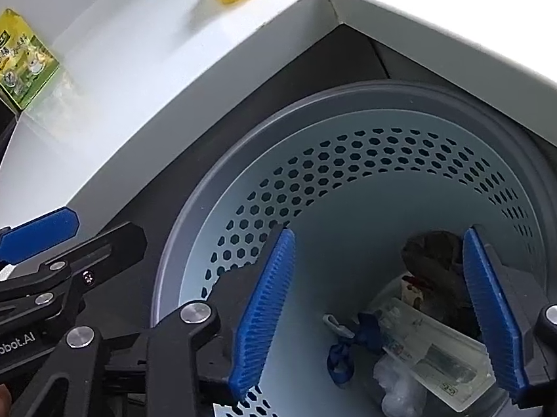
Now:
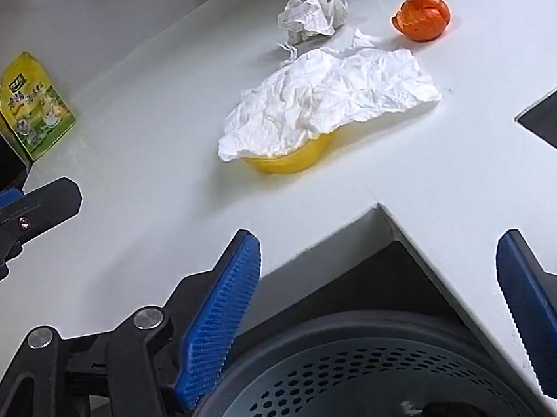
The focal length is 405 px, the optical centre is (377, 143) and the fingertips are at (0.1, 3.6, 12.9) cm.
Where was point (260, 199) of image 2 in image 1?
[226, 16]
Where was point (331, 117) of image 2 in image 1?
out of view
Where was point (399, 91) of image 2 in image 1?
out of view
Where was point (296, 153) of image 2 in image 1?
out of view
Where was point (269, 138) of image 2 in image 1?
out of view
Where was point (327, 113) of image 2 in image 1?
out of view
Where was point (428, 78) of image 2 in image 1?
out of view
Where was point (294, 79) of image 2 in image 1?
out of view
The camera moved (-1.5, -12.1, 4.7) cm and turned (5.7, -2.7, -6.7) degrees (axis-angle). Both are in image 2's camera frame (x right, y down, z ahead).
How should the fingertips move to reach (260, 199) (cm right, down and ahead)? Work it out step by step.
In image 1: (226, 16)
Lens distortion: too large to triangulate
Depth ≈ 26.0 cm
Right of the camera ≈ -7.8 cm
Down from the camera ≈ 3.7 cm
From the fingertips = (right, down, depth) − fingertips = (-7.8, 3.7, 26.0) − (0.1, 3.6, 12.9) = (-7.9, 0.1, 13.1) cm
Is that point where the fingertips would close? no
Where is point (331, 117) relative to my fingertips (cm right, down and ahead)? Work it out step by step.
In image 1: out of view, so can't triangulate
Depth ≈ 26.5 cm
Right of the camera = (x − centre x) × depth ÷ focal length = (331 − 377) × 26.5 ÷ 405 = -3.0 cm
Down from the camera = (y − centre y) × depth ÷ focal length = (117 − 143) × 26.5 ÷ 405 = -1.7 cm
From the fingertips = (right, down, depth) − fingertips = (-3.0, -1.7, 26.5) − (0.1, 3.6, 12.9) = (-3.1, -5.3, 13.6) cm
Is that point where the fingertips would close? no
